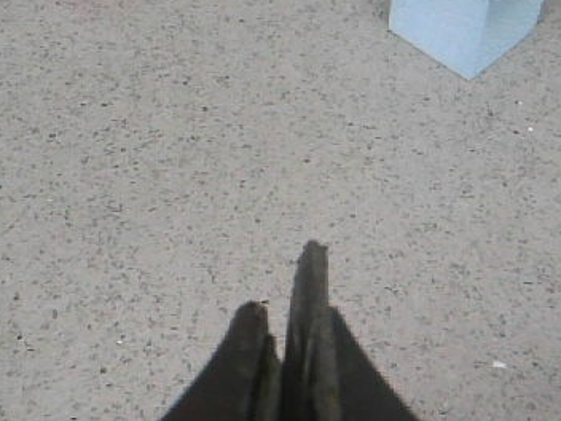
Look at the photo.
Operator: Any idea how far point (376, 236) is from point (112, 388)?
(A) 135 millimetres
(B) 1330 millimetres
(C) 289 millimetres
(D) 620 millimetres
Robot: A
Operator: From this vantage point, how far off is point (547, 348)?
(A) 467 millimetres
(B) 931 millimetres
(C) 330 millimetres
(D) 659 millimetres
Robot: C
Operator: Which one is more in the foreground, point (70, 27) or point (376, 236)?
(A) point (376, 236)
(B) point (70, 27)
Robot: A
Operator: Is the distance from the camera to point (112, 388) smaller than the distance from the camera to point (266, 126)?
(A) No
(B) Yes
Robot: B
Operator: I'd like the distance from the camera to point (31, 8).
(A) 191 millimetres
(B) 463 millimetres
(C) 297 millimetres
Robot: B
Operator: What's the camera's distance to point (317, 106)?
(A) 413 millimetres
(B) 742 millimetres
Robot: A
Operator: distance point (266, 126) and point (31, 8)
(A) 117 millimetres
(B) 350 millimetres
(C) 243 millimetres
(D) 169 millimetres
Robot: D
Operator: How far apart, point to point, are point (70, 27) and point (317, 106)?
(A) 339 millimetres
(B) 741 millimetres
(C) 155 millimetres
(D) 71 millimetres
Robot: C
